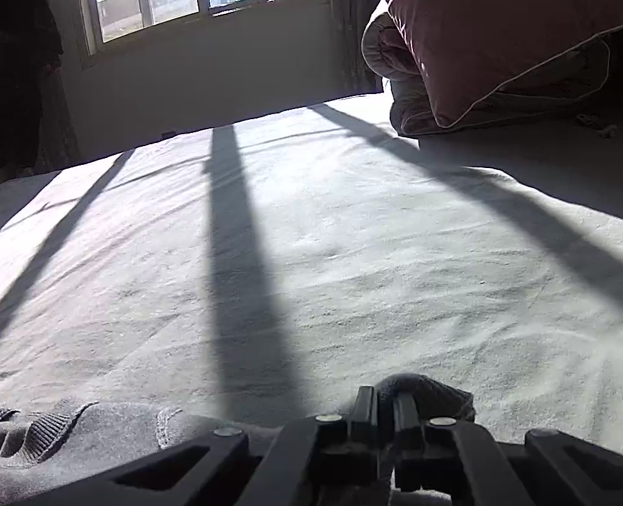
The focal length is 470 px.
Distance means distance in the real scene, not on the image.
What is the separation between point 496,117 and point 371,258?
47.9 centimetres

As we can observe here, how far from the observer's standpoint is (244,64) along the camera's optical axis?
228.0 cm

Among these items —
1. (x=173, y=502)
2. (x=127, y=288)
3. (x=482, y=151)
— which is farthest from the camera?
(x=482, y=151)

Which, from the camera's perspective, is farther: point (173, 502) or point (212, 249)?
point (212, 249)

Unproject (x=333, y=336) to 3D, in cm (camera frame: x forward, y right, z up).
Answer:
(32.9, 1.5, -5.9)

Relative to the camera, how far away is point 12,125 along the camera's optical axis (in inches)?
75.29

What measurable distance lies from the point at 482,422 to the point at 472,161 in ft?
1.525

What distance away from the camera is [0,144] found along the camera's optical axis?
1.897 meters

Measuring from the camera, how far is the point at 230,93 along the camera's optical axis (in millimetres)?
2335

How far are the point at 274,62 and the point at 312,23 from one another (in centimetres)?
27.8

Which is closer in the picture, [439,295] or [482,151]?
[439,295]

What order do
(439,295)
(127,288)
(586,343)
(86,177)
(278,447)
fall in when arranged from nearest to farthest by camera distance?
(278,447) < (586,343) < (439,295) < (127,288) < (86,177)

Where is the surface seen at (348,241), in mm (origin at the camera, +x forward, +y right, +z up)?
(466, 37, 12)

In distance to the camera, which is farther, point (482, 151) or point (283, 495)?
point (482, 151)

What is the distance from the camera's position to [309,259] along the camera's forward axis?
1.460ft

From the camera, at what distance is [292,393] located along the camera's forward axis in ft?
0.934

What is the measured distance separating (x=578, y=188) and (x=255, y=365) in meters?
0.397

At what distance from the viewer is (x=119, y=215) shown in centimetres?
74.7

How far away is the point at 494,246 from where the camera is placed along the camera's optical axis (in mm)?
388

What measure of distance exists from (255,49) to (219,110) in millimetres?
371

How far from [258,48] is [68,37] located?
1.098m

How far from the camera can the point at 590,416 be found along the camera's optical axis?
0.677ft

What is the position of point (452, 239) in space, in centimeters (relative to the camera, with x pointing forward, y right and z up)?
(41.7, 13.0, 1.4)
